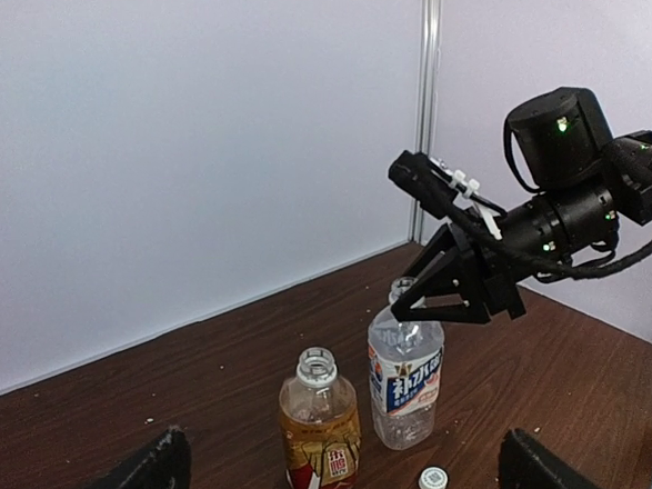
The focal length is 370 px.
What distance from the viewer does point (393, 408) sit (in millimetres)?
329

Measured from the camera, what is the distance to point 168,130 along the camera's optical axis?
0.53m

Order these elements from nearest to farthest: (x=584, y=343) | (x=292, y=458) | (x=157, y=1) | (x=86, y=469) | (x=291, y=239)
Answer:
(x=292, y=458) < (x=86, y=469) < (x=157, y=1) < (x=584, y=343) < (x=291, y=239)

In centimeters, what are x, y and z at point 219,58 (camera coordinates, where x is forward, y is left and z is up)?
(54.2, 17.5, 30.3)

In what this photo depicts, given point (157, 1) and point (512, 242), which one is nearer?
point (512, 242)

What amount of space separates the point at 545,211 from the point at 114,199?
0.55 m

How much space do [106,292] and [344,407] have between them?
1.461 ft

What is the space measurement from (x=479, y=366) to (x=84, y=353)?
0.64 meters

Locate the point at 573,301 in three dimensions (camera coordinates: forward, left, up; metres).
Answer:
(0.693, -0.547, -0.122)

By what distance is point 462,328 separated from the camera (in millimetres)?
607

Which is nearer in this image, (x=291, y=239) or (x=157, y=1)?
(x=157, y=1)

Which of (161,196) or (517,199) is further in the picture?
(517,199)

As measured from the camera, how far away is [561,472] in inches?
2.35

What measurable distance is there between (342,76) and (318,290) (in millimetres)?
436

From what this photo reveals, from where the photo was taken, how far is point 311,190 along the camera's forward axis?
74.2 centimetres

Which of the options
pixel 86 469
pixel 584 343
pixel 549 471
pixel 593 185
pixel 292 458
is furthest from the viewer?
pixel 584 343

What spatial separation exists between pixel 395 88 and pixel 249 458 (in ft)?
2.60

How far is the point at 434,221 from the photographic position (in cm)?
95.7

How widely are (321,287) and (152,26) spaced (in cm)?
56.5

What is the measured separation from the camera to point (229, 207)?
2.082 feet

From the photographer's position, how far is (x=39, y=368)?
0.47 m

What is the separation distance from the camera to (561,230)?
9.57 inches

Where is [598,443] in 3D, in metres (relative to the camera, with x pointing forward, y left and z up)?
(0.345, -0.352, -0.256)
